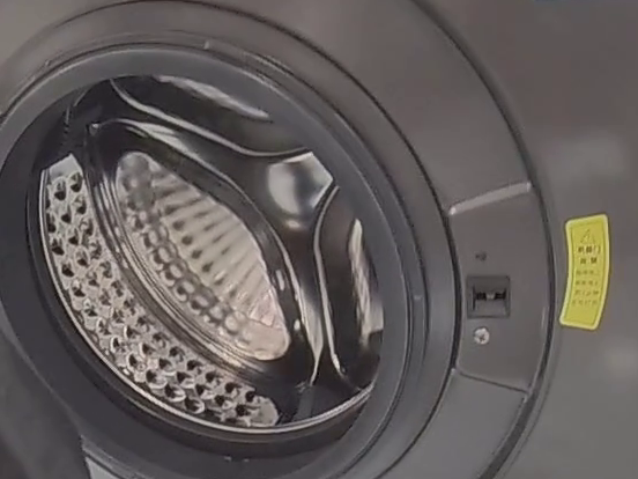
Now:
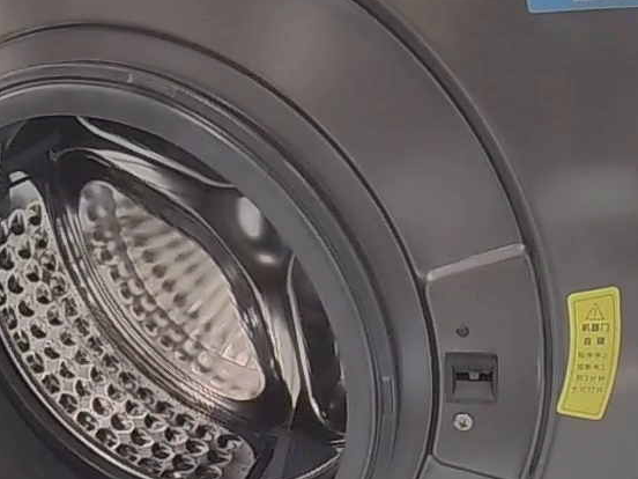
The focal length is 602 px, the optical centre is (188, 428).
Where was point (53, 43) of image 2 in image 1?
[133, 14]
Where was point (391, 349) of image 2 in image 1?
[421, 275]
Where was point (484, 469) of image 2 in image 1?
[500, 379]
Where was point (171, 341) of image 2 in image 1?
[199, 306]
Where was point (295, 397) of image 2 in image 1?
[318, 355]
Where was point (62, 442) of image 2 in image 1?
[107, 381]
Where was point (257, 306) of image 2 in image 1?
[285, 268]
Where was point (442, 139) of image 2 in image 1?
[462, 97]
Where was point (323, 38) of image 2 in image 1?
[366, 16]
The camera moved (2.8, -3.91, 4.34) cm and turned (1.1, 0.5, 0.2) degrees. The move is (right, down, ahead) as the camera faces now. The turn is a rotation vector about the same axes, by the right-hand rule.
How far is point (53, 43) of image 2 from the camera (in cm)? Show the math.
In image 1: (133, 14)
Lens distortion: too large to triangulate
Estimated depth ≈ 23.4 cm
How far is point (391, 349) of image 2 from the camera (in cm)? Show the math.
In image 1: (421, 275)
Lens distortion: too large to triangulate
Estimated depth ≈ 24.7 cm
